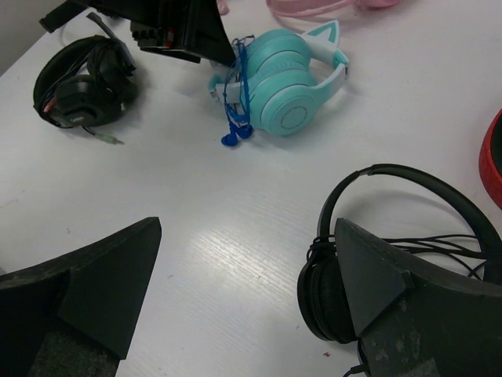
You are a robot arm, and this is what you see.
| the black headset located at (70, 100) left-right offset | 24.6 centimetres left |
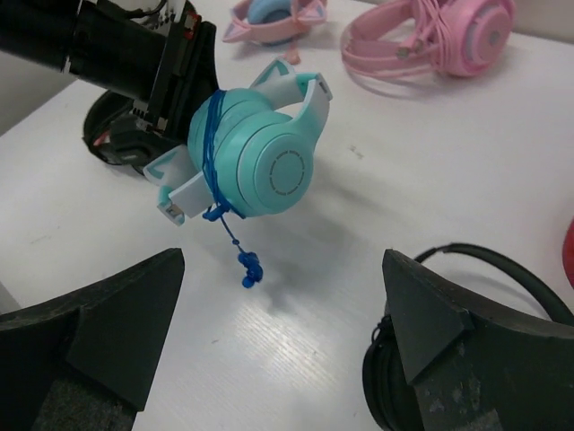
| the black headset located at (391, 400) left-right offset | 7.2 centimetres right |
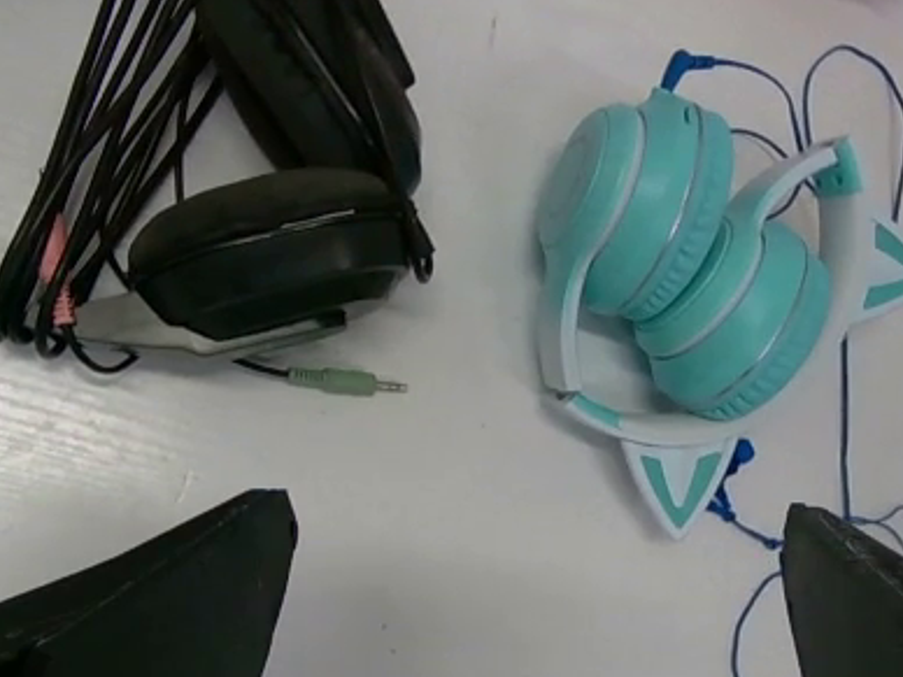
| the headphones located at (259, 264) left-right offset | 8.5 centimetres left |
